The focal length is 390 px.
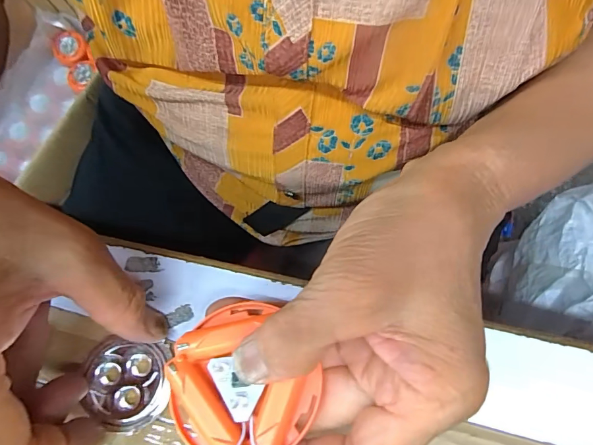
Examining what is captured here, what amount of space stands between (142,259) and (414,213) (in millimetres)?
157

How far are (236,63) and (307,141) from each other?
6.1cm

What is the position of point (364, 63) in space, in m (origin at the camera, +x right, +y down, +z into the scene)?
(0.036, -0.080, 0.199)

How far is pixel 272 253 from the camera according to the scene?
44.7 centimetres

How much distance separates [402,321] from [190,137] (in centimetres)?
21.4

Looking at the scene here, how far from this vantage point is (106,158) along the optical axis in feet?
1.277

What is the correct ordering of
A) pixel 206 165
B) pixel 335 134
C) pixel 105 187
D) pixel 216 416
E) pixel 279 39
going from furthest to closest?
pixel 105 187, pixel 206 165, pixel 335 134, pixel 279 39, pixel 216 416

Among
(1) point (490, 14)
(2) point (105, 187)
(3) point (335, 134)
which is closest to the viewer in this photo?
(1) point (490, 14)

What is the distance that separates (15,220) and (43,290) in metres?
0.028

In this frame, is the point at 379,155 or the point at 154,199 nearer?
the point at 379,155

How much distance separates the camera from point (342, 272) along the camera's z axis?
0.401 feet

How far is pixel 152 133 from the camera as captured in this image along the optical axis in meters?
0.380

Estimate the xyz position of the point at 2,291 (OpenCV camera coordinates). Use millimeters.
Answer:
(-104, 25, 146)

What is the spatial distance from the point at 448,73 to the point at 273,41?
9.1 cm

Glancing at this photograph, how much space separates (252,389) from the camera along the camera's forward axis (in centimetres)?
15.4

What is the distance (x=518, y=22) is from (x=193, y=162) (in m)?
0.260

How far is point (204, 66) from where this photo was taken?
231 millimetres

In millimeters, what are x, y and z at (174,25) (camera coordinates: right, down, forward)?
(-61, -101, 213)

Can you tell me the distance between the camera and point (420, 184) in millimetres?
138

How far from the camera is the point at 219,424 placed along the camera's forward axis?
14.9 cm

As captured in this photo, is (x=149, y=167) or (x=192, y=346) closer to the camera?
(x=192, y=346)

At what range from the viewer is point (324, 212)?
32.6 centimetres
